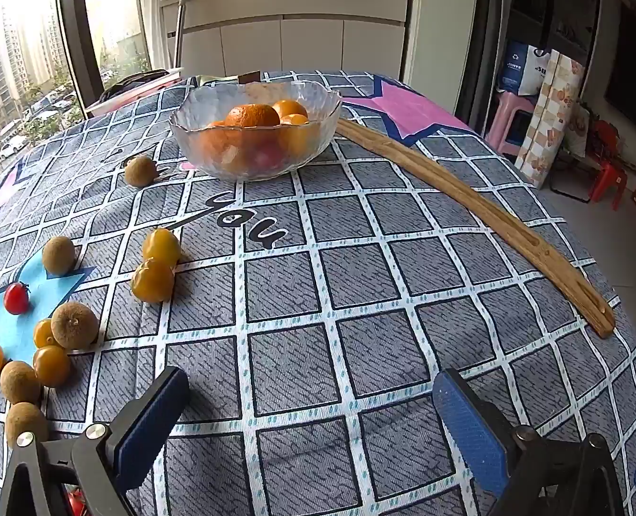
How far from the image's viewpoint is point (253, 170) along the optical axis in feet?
0.588

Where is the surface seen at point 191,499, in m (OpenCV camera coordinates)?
(-0.047, 0.088, 0.073)

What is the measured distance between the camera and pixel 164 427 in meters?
0.077

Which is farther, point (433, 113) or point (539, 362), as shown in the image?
point (433, 113)

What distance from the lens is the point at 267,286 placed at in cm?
13.9

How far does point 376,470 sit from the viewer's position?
0.085 metres

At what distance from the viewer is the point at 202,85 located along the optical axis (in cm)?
34.4

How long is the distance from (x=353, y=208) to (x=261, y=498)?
159 mm

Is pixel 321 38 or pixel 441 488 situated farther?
pixel 321 38

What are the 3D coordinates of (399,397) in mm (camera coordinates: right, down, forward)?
(33, 55, 104)

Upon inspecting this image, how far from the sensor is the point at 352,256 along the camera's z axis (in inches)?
6.00

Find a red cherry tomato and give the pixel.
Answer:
(15, 298)

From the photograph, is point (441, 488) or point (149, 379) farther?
point (149, 379)

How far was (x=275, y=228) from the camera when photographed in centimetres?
16.5

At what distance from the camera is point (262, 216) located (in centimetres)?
17.1

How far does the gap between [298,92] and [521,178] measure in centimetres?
21.2

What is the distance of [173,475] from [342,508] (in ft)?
0.213

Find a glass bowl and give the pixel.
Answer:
(254, 118)

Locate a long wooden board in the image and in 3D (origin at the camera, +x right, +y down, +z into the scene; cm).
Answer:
(487, 217), at (11.5, -3.0, 17.5)

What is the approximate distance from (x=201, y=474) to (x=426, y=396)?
9.4 centimetres
